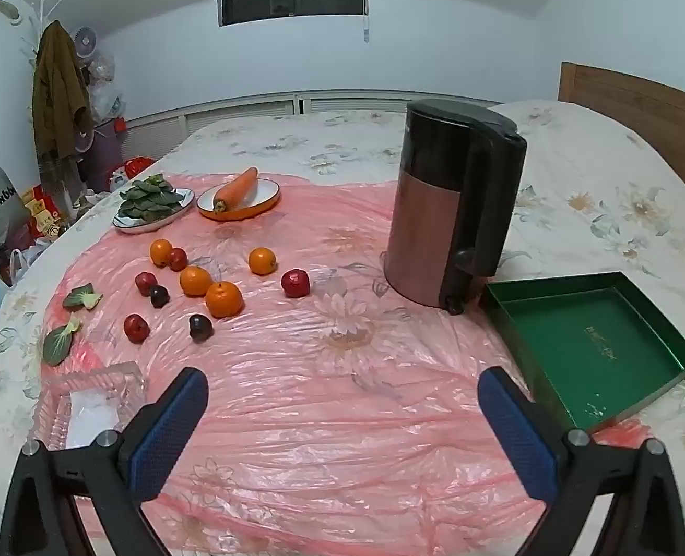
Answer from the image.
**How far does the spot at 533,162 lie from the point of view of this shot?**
29.8 inches.

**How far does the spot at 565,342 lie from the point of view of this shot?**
12.4 inches.

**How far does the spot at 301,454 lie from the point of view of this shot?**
8.6 inches.

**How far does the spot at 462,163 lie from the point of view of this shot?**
11.3 inches.

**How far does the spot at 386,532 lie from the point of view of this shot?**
6.6 inches.

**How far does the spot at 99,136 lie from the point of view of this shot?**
60.2 inches.

